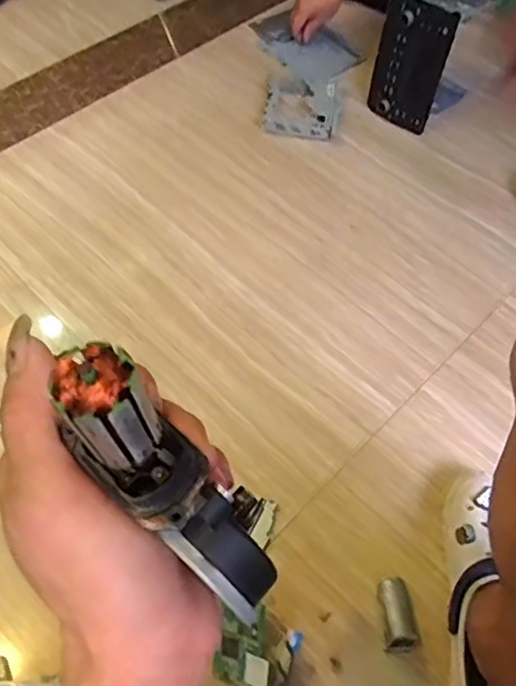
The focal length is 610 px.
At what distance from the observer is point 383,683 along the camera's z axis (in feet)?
2.111

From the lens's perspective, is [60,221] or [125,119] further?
[125,119]

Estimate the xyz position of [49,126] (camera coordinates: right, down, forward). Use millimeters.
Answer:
(-365, -379, 1064)

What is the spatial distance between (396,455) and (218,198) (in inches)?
19.11

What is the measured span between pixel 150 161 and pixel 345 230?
0.348 meters

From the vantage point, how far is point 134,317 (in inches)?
34.49

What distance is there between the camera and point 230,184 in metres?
0.994

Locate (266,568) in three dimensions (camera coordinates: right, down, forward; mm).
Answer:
(3, 78, 210)

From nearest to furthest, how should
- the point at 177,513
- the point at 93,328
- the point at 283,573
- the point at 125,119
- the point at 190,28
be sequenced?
the point at 177,513 → the point at 283,573 → the point at 93,328 → the point at 125,119 → the point at 190,28

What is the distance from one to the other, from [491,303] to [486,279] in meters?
0.044

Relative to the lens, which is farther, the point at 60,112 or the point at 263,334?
the point at 60,112

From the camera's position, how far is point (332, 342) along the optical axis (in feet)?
2.826

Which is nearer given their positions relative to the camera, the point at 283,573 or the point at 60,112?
the point at 283,573

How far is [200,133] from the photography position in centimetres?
103.7

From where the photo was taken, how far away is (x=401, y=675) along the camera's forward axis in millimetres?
649

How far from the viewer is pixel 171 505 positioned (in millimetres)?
195

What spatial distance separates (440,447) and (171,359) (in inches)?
14.85

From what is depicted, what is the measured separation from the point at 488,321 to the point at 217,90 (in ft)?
2.017

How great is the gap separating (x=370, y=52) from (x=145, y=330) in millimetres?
703

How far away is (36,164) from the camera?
3.317 feet

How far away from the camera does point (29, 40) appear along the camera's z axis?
1.194 metres

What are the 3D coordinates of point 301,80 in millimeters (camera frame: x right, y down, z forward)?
(78, -476, 1104)

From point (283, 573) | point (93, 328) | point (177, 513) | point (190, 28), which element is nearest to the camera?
point (177, 513)
